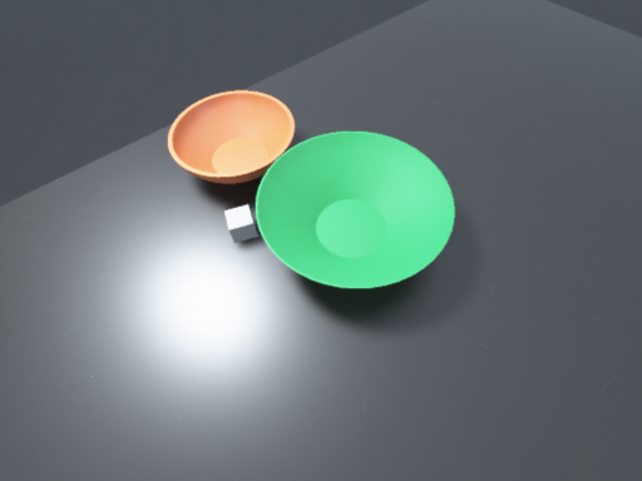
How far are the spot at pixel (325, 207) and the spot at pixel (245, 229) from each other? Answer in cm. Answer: 8.4 cm.
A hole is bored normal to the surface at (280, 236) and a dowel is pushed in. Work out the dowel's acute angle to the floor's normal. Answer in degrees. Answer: 44 deg.
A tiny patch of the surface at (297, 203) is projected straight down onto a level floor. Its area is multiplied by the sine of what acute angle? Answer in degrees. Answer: 50 deg.
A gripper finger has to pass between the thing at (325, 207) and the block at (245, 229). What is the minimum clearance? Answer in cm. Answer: 2.1 cm.
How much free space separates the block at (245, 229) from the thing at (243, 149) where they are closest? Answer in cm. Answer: 2.7 cm.
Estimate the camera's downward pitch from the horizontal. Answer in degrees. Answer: 58 deg.
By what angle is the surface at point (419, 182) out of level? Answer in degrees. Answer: 44 deg.
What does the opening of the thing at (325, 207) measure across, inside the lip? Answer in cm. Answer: 16.9 cm.
